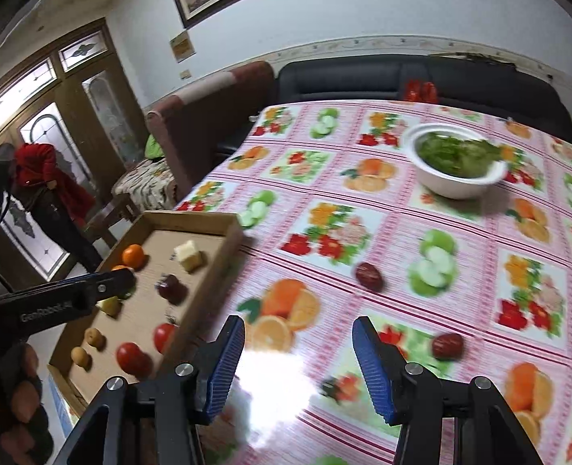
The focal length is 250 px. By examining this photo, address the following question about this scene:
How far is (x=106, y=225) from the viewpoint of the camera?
150.5 cm

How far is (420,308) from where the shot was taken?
19.3 cm

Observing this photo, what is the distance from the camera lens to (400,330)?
0.606 ft

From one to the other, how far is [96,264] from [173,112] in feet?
4.572

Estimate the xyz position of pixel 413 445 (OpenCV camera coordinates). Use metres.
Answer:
(0.032, 0.053, 0.039)

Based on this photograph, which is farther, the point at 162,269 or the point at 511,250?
the point at 162,269

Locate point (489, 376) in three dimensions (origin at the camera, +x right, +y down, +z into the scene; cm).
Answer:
(16.5, 11.2, 12.5)

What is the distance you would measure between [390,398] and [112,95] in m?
3.619

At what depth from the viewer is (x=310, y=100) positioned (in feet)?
4.664

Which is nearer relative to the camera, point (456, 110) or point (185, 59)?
point (456, 110)

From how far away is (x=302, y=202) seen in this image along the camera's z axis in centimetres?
34.5

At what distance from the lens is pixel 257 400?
17.1 centimetres

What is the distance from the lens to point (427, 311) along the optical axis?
0.618 ft

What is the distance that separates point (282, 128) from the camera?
0.502m

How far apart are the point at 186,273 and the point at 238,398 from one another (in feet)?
0.563

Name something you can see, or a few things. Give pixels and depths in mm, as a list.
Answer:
- tablecloth (388,225): 272 mm
- box (226,246): 277 mm

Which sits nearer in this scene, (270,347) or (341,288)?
(270,347)

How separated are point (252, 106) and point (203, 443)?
70.11 inches
